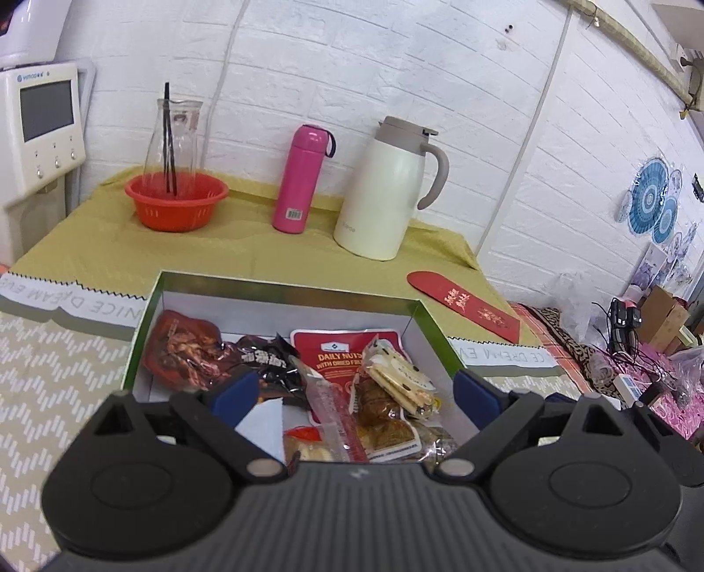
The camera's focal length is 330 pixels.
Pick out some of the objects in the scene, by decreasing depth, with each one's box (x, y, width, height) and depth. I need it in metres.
clear plastic bag: [552, 273, 51, 71]; 0.853 m
red envelope: [407, 271, 113, 73]; 0.576 m
white thermal jug: [334, 116, 115, 144]; 0.556 m
pink thermos bottle: [272, 125, 64, 109]; 0.513 m
red plastic basket: [125, 173, 104, 59]; 0.429 m
glass carafe: [143, 99, 59, 101]; 0.428 m
open cardboard box: [122, 271, 355, 172]; 0.304 m
snack package: [362, 338, 77, 81]; 0.268 m
snack package: [232, 334, 78, 75]; 0.264 m
snack package: [403, 421, 55, 49]; 0.243 m
snack package: [291, 330, 130, 132]; 0.242 m
snack package: [143, 310, 98, 81]; 0.236 m
snack package: [291, 357, 77, 105]; 0.234 m
snack package: [284, 427, 51, 38]; 0.218 m

